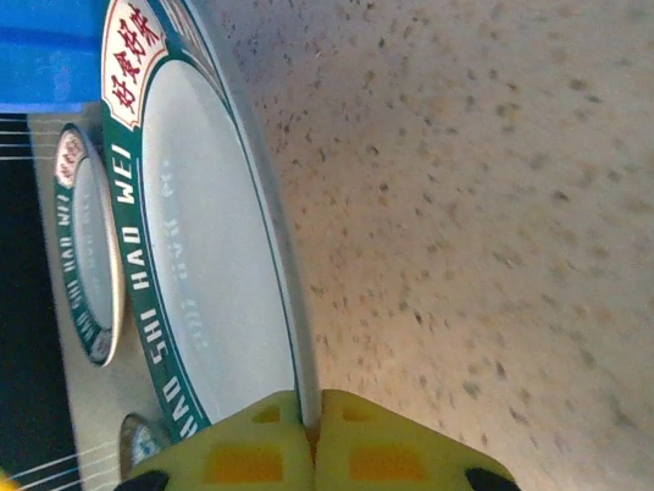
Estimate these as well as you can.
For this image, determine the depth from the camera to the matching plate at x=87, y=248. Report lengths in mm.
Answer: ~378 mm
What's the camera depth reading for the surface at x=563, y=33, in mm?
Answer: ~88 mm
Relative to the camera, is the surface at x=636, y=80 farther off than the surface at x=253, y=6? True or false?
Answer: False
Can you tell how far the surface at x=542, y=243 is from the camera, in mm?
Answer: ~96 mm
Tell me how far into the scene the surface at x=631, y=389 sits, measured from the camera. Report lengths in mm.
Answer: ~87 mm
